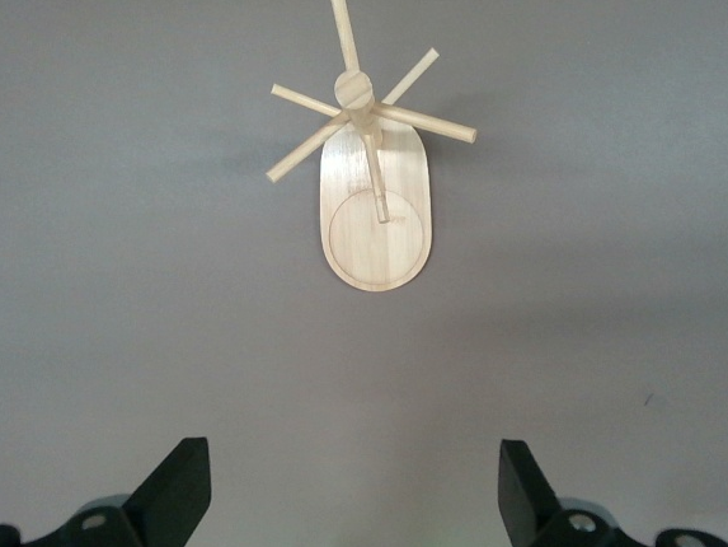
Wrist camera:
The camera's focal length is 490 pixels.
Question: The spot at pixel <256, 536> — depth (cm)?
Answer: Roughly 70.4 cm.

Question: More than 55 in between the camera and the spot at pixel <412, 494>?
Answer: No.

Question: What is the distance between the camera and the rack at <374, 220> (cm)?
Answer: Roughly 61.4 cm.

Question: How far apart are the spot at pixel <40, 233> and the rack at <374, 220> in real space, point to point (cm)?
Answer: Roughly 43.3 cm.

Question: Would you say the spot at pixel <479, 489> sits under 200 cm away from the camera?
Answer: Yes.

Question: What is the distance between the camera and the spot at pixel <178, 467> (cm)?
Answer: Roughly 13.1 cm.

